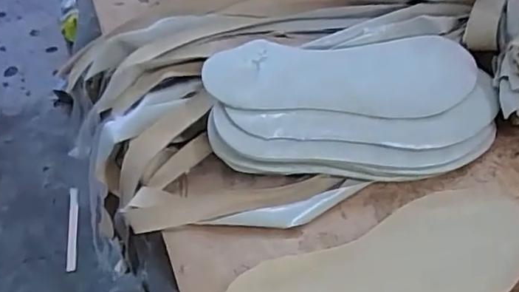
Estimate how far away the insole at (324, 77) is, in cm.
46.0
